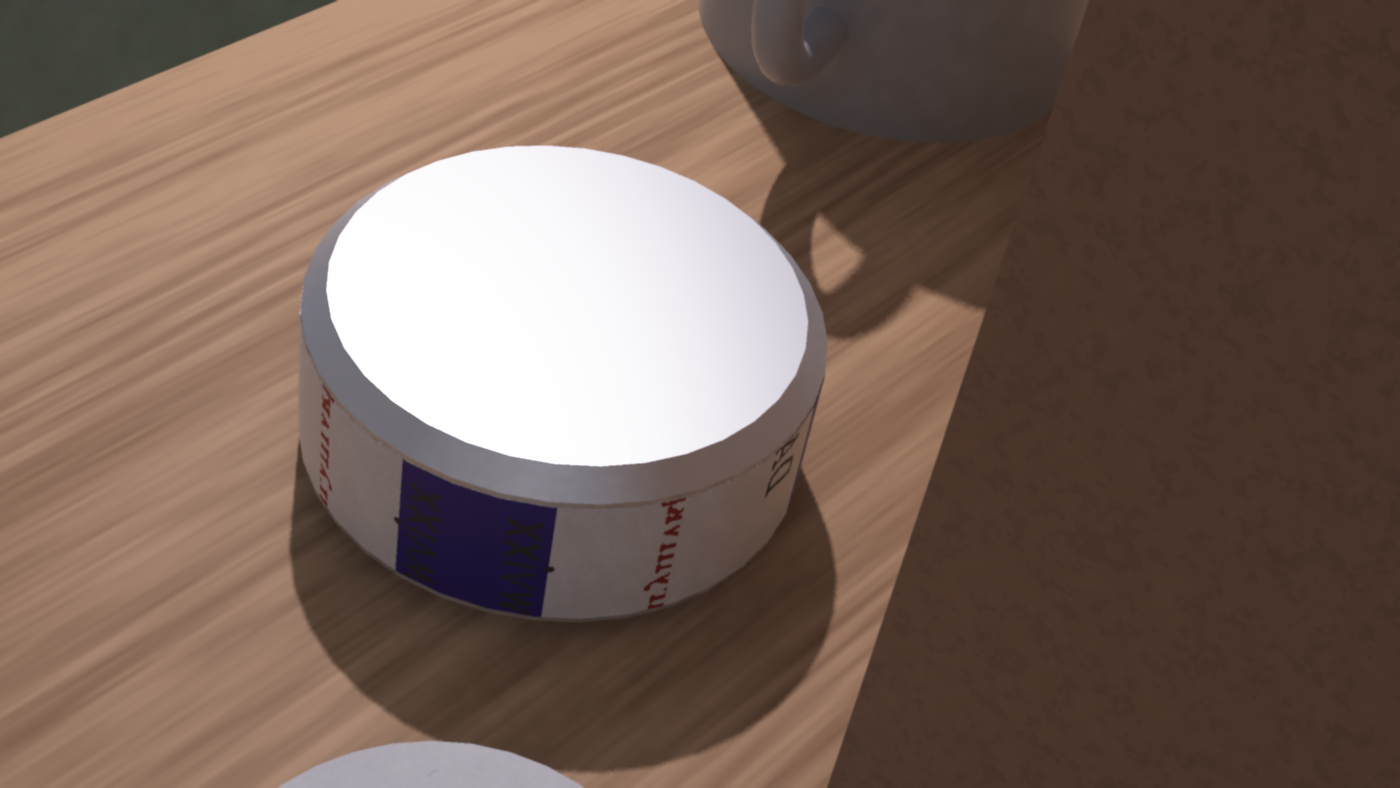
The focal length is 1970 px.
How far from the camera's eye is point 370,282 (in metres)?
0.309

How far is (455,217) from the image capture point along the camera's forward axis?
12.75 inches

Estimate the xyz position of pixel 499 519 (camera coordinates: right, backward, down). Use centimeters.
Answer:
(-3.0, -29.0, 1.9)

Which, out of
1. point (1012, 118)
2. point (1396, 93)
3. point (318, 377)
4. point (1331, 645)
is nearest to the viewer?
point (1396, 93)

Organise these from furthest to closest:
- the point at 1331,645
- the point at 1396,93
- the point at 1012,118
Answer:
the point at 1012,118 > the point at 1331,645 > the point at 1396,93

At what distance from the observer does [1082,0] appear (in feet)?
1.360

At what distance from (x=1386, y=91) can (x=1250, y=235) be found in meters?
0.020

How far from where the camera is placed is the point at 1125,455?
0.667ft

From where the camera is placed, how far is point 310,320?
0.305 meters

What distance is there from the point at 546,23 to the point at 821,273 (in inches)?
3.73

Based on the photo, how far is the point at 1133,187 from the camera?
0.187 m

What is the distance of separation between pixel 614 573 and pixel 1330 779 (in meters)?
0.123

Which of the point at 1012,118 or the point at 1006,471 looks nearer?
the point at 1006,471

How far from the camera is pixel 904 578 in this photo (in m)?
0.234

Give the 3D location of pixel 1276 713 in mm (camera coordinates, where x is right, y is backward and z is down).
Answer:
(61, -207, 34)

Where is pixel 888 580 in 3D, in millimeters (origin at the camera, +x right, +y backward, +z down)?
(31, -328, 31)

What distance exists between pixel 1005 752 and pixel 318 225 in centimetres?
18.8

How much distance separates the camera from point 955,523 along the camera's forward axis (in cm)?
22.4

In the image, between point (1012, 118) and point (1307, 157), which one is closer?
point (1307, 157)

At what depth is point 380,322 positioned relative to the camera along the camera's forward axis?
303 mm

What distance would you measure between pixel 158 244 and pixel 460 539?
0.104 metres

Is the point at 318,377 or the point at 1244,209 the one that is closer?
the point at 1244,209

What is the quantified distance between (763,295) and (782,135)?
101 millimetres
